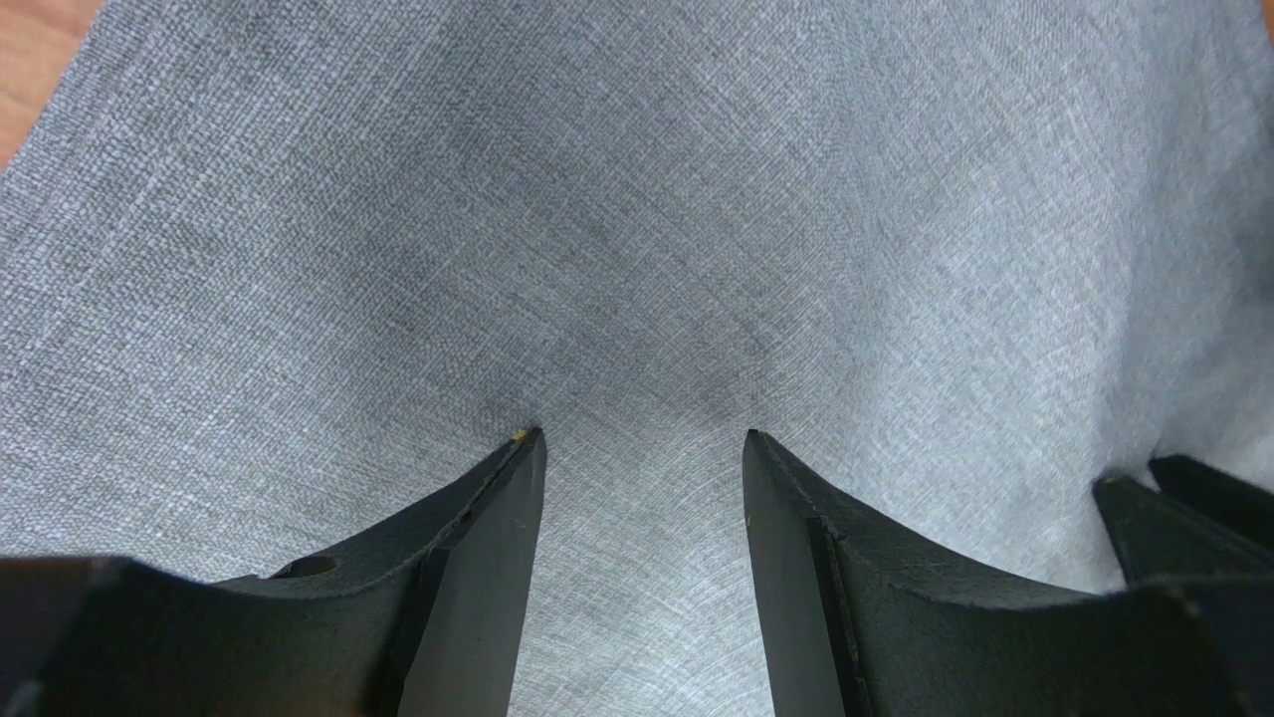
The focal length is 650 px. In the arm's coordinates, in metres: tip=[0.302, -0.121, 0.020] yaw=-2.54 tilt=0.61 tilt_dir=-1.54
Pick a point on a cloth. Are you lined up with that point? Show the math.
Cloth: at (869, 227)
Going straight down, the gripper lands at: (626, 425)
Error right in the picture: about 0.063 m
Error up in the picture: about 0.046 m
Picture right, in the arm's axes = (cos(yaw), sin(yaw)) = (cos(-2.54), sin(-2.54)) = (-0.824, -0.566)
Picture up, in the arm's axes = (-sin(yaw), cos(yaw)) = (0.566, -0.824)
Move = error right * picture right + error up * picture up = 0.063 * (-0.824, -0.566) + 0.046 * (0.566, -0.824) = (-0.026, -0.074) m
Target = tip + move = (0.302, -0.121) + (-0.026, -0.074) = (0.276, -0.195) m
Distance to move = sqrt((-0.026)^2 + (-0.074)^2) = 0.078 m
Lined up (within 0.02 m)? 0.078 >= 0.02, so no
